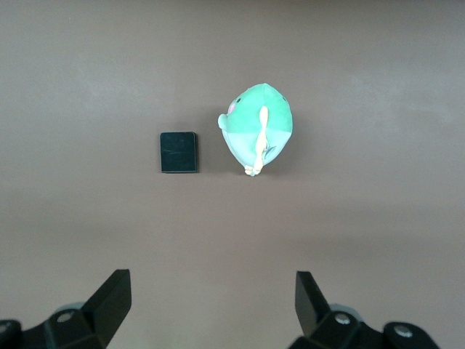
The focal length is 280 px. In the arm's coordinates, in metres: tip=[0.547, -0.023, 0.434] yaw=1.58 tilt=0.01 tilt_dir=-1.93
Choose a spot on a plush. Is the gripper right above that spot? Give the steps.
Plush: at (256, 126)
Spot straight below the gripper: (228, 180)
Gap right in the picture ≈ 0.044 m
Gap up in the picture ≈ 0.102 m
Picture right, in the arm's axes = (cos(yaw), sin(yaw)) = (cos(1.58), sin(1.58)) = (-0.009, 1.000)
Picture up, in the arm's axes = (-sin(yaw), cos(yaw)) = (-1.000, -0.009)
Move = gap right · picture right + gap up · picture up = 0.044 · (-0.009, 1.000) + 0.102 · (-1.000, -0.009) = (-0.102, 0.043) m
Target = tip + move = (0.547, -0.023) + (-0.102, 0.043) = (0.445, 0.020) m
Length of the move = √((-0.102)² + 0.043²) = 0.111 m
Lined up (within 0.02 m)? 0.111 ≥ 0.02, so no
